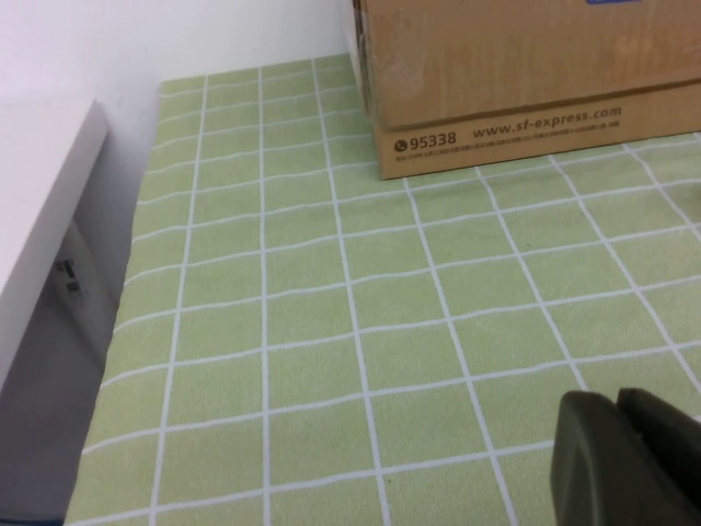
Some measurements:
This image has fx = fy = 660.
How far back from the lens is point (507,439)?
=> 0.288 meters
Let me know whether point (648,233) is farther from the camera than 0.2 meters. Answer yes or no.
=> yes
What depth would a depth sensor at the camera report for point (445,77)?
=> 0.396 meters
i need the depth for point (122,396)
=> 0.334 meters
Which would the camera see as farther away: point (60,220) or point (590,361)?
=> point (60,220)
